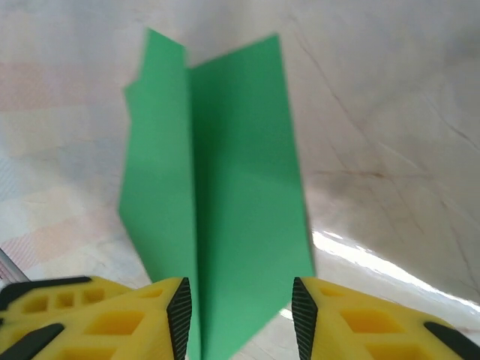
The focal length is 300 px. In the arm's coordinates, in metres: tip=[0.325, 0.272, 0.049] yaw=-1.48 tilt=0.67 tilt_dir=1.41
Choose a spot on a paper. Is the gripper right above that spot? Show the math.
Paper: pixel (249, 235)
Going straight down, the gripper lands at: (295, 244)
Offset right in the picture ≈ -0.023 m
Offset up in the picture ≈ -0.003 m
Picture right, in the arm's axes = (cos(yaw), sin(yaw)) = (cos(-1.48), sin(-1.48)) = (0.091, -0.996)
Picture up, in the arm's axes = (-sin(yaw), cos(yaw)) = (0.996, 0.091)
Move = offset right · picture right + offset up · picture up = -0.023 · (0.091, -0.996) + (-0.003) · (0.996, 0.091) = (-0.005, 0.023) m
New position = tip + move = (0.325, 0.272) + (-0.005, 0.023) = (0.320, 0.295) m
Distance to move = √((-0.005)² + 0.023²) = 0.024 m
Lined up (within 0.02 m)? 0.024 ≥ 0.02, so no
